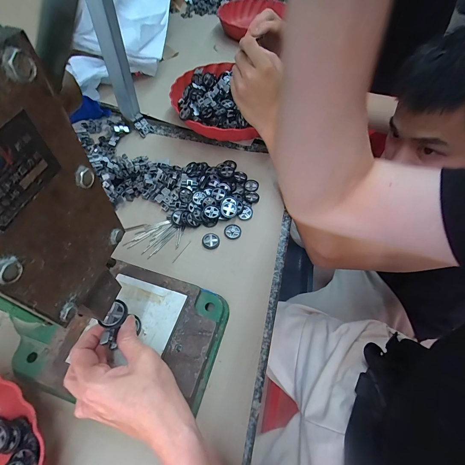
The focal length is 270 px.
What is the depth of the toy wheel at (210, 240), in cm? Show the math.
Edge pixels: (201, 241), (220, 241)
True span ≈ 2.9 cm
Span in pixels = 220 − 201 = 19 px
Distance from the camera = focal length × true span / span in pixels = 270 × 2.9 / 19 = 41.2 cm
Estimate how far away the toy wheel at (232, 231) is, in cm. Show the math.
Edge pixels: (223, 231), (241, 231)
True span ≈ 2.9 cm
Span in pixels = 241 − 223 = 18 px
Distance from the camera = focal length × true span / span in pixels = 270 × 2.9 / 18 = 43.5 cm
